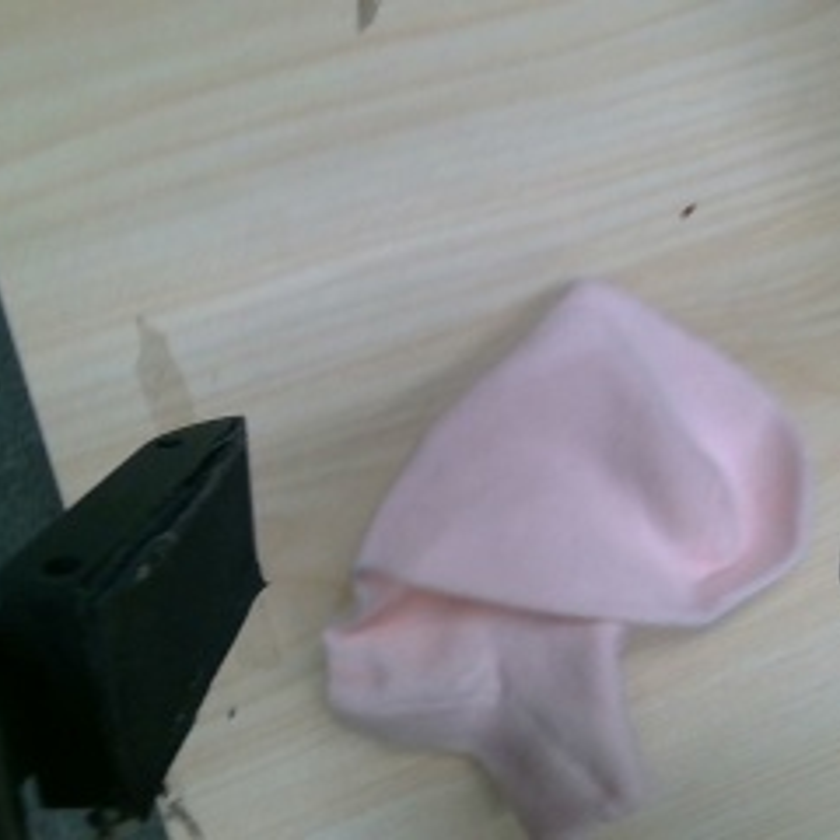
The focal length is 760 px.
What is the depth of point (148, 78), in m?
0.197
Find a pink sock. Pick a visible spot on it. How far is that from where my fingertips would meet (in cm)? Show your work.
Where the fingertips would meet: at (551, 470), depth ~ 11.4 cm
Pink sock: at (579, 558), depth ~ 17.9 cm
Forward = object depth - fingertip depth = 17.9 - 11.4 = 6.5 cm
Right of the fingertips ~ 1.2 cm
Down from the fingertips ~ 2.5 cm
Straight-line distance = sqrt(forward**2 + right**2 + down**2) = sqrt(6.5**2 + 1.2**2 + 2.5**2) = 7.1 cm
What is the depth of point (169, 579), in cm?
7.5
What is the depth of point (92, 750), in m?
0.067
